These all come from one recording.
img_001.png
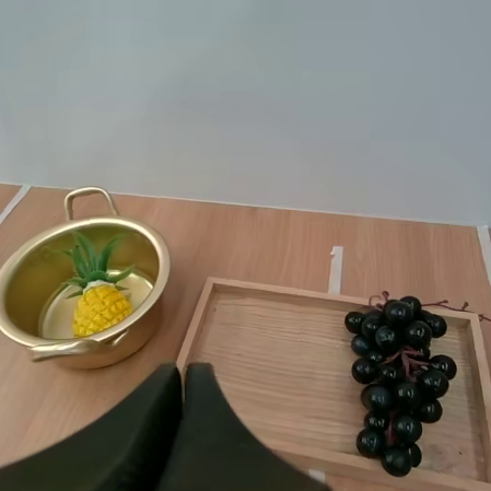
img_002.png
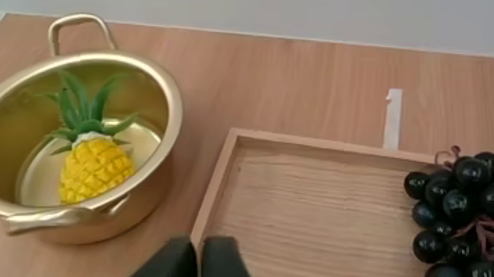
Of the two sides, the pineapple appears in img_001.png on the left.
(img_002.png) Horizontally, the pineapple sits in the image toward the left.
